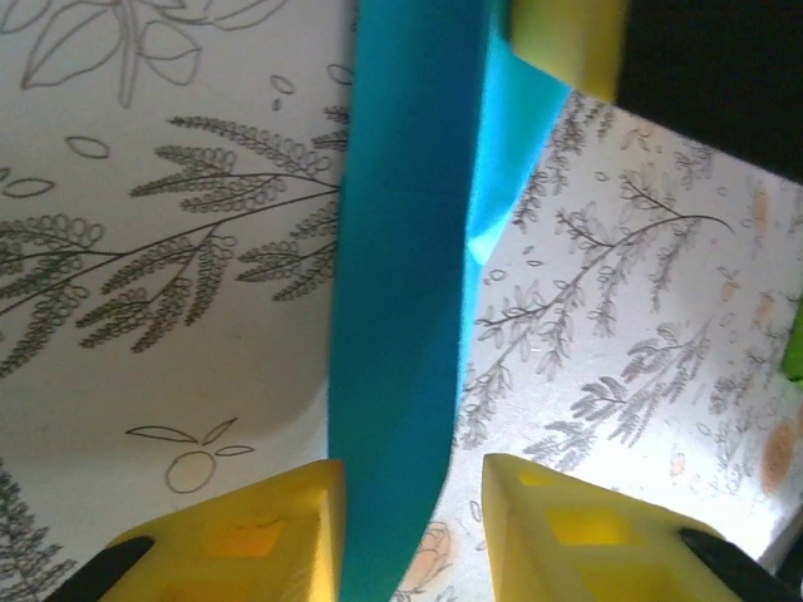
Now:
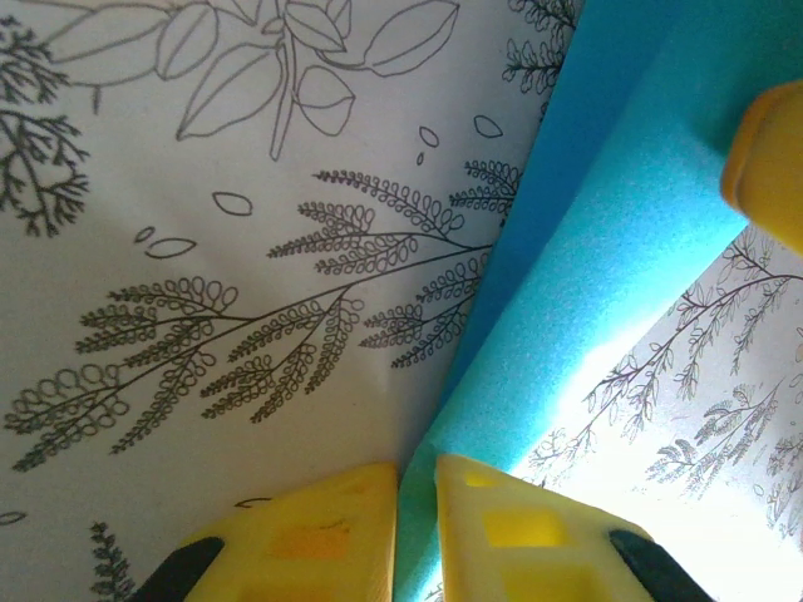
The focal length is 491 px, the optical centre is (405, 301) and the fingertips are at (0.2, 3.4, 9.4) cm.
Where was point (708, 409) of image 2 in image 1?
[631, 347]
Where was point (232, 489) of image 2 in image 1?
[122, 416]
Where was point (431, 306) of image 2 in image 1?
[307, 242]
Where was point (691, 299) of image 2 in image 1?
[594, 238]
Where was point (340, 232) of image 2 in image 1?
[202, 173]
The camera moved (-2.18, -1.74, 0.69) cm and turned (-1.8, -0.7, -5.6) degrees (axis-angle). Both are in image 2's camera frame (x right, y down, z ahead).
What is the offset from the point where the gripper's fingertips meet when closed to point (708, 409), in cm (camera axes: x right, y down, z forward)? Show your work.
Same point in image 1: (631, 347)
Lens distortion: small
With the camera's turn undone = (631, 347) rotated by (1.8, 0.7, 5.6) degrees = (633, 354)
Shift in x = 633 - 708 = -75 px
Pixels from centre = 633 - 405 = 228 px
Depth = (focal length · move right - pixels from centre · move ahead) / shift = (491 · (-2.18) - 228 · 0.69) / (-75) = (-1070.38 - 157.32) / (-75) = -1227.7 / (-75) = 16.4 cm
Right of the camera = (x - centre x) · depth / focal length = (708 - 405) · 16.4 / 491 = 10.1 cm
Down from the camera = (y - centre y) · depth / focal length = (409 - 301) · 16.4 / 491 = 3.6 cm
Offset = (right, down, depth) - fingertips = (10.1, 3.6, 16.4) - (0.2, 3.4, 9.4) = (9.9, 0.2, 7.0) cm
Between the fingers? no
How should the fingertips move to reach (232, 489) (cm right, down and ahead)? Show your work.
Same point in image 1: (122, 416)
Lens distortion: small
With the camera's turn undone = (122, 416) rotated by (1.8, 0.7, 5.6) degrees = (123, 372)
Shift in y = 372 - 489 = -117 px
Pixels from centre = 372 - 301 = 71 px
Depth = (focal length · move down - pixels from centre · move ahead) / shift = (491 · (-1.74) - 71 · 0.69) / (-117) = (-854.34 - 48.99) / (-117) = -903.33 / (-117) = 7.7 cm
Right of the camera = (x - centre x) · depth / focal length = (232 - 405) · 7.7 / 491 = -2.7 cm
Down from the camera = (y - centre y) · depth / focal length = (489 - 301) · 7.7 / 491 = 2.9 cm
Offset = (right, down, depth) - fingertips = (-2.7, 2.9, 7.7) - (0.2, 3.4, 9.4) = (-2.9, -0.5, -1.7) cm
Between the fingers? maybe
